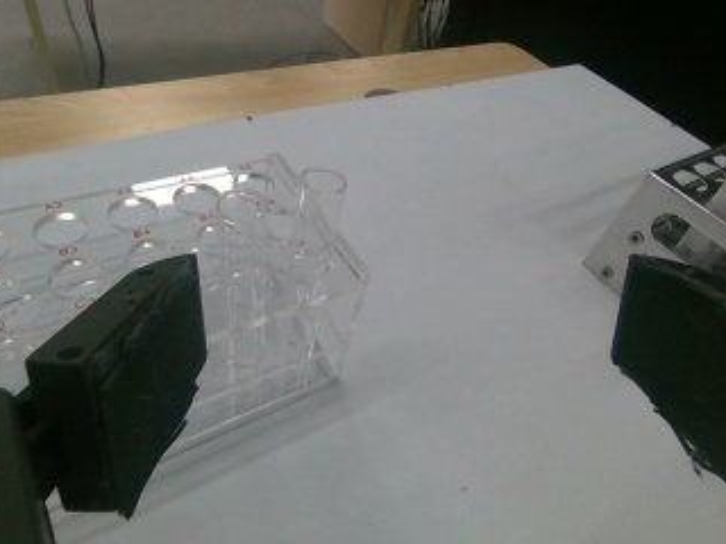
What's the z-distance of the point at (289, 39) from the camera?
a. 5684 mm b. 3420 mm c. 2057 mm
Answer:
c. 2057 mm
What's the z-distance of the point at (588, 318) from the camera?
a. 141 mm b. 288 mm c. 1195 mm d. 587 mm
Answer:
b. 288 mm
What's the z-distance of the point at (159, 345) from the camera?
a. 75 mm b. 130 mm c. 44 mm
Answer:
a. 75 mm
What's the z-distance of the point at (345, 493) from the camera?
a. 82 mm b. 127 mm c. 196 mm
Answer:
c. 196 mm
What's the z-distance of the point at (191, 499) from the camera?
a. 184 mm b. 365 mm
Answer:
a. 184 mm
